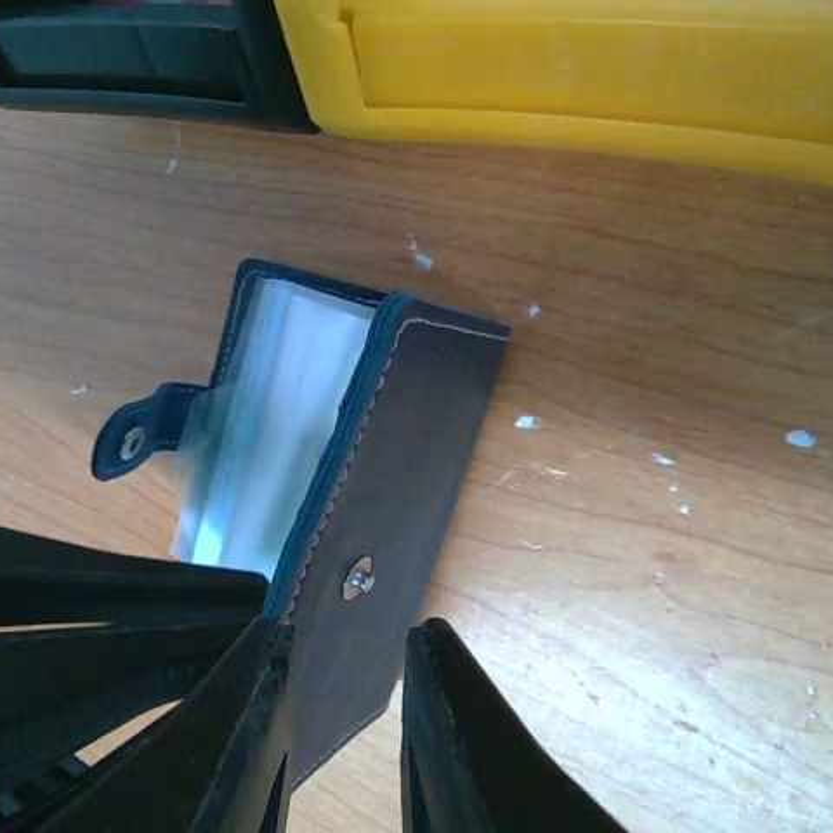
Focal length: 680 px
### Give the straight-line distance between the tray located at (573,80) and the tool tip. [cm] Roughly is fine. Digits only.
10

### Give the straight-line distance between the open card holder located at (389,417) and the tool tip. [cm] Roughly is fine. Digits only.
5

